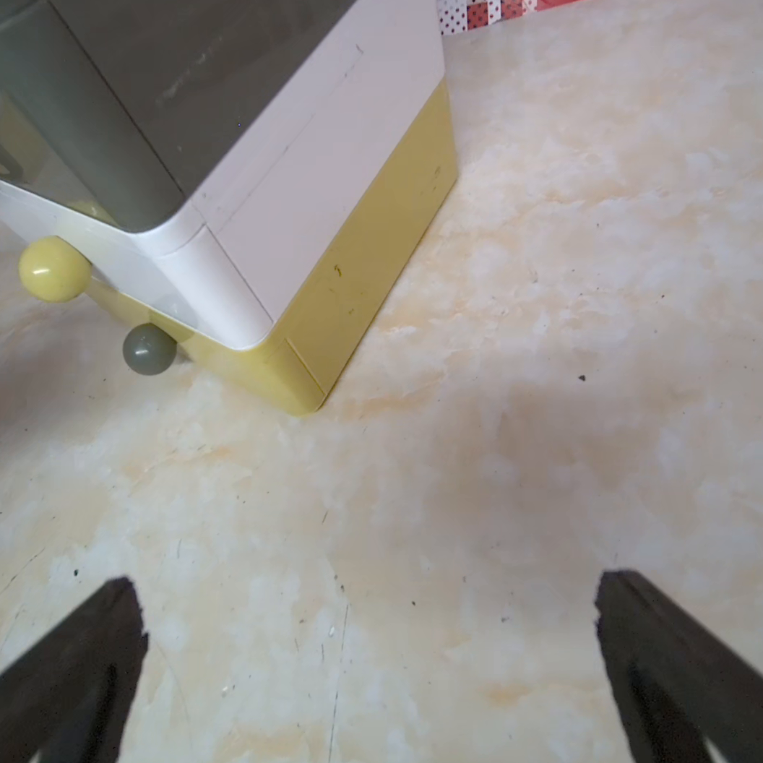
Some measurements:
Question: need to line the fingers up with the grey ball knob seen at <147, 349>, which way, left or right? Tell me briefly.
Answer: My answer: left.

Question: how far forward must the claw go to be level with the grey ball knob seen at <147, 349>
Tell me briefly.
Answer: 18.1 centimetres more.

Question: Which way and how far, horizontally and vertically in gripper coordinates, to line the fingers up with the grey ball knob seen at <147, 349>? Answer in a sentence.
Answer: It's 12.7 centimetres left and 4.1 centimetres down.

